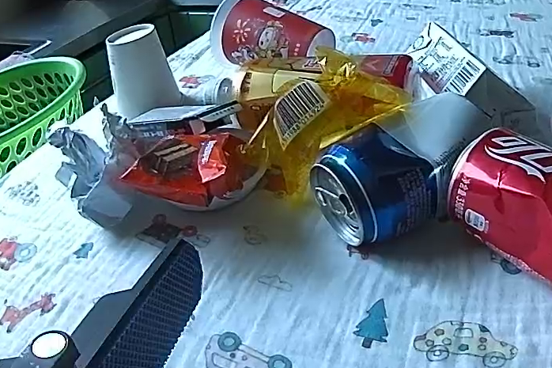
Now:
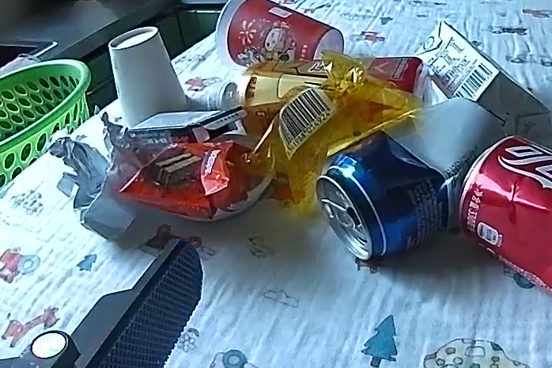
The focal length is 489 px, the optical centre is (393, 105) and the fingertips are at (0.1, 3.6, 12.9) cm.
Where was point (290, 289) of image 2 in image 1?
[284, 274]
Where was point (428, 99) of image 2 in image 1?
[417, 94]
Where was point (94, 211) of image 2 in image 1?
[92, 200]
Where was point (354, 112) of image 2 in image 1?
[347, 106]
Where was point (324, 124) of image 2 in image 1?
[318, 116]
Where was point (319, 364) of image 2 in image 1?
[312, 345]
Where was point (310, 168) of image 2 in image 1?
[303, 159]
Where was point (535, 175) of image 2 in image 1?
[520, 163]
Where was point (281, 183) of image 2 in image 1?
[275, 174]
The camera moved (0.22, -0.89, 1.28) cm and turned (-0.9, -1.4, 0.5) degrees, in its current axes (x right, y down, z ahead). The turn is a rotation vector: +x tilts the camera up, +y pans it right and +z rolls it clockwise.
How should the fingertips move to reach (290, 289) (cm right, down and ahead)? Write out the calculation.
In image 1: (284, 274)
Lens distortion: noticeable, but triangulation still works here
Corrected for the turn = (284, 274) rotated by (0.9, 1.4, -0.5) degrees = (298, 265)
Disparity in y = 265 − 289 = -24 px
Pixels from centre = 265 − 105 = 160 px
Depth = (focal length × move down − pixels from centre × move ahead) ÷ disparity = (489 × (-0.89) − 160 × 1.28) ÷ (-24) = (-435.21 − 204.8) ÷ (-24) = -640.01 ÷ (-24) = 26.7 cm
Right of the camera ≈ -6.0 cm
Down from the camera ≈ 10.7 cm
Offset = (right, down, depth) − fingertips = (-6.0, 10.7, 26.7) − (0.1, 3.6, 12.9) = (-6.1, 7.1, 13.8) cm
If I closed now, would that point be between the fingertips? no
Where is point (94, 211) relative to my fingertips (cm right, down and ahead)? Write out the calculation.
In image 1: (92, 200)
Lens distortion: too large to triangulate
Estimated depth ≈ 27.7 cm
Right of the camera ≈ -20.1 cm
Down from the camera ≈ 7.1 cm
Offset = (right, down, depth) − fingertips = (-20.1, 7.1, 27.7) − (0.1, 3.6, 12.9) = (-20.2, 3.5, 14.8) cm
If I closed now, would that point be between the fingertips? no
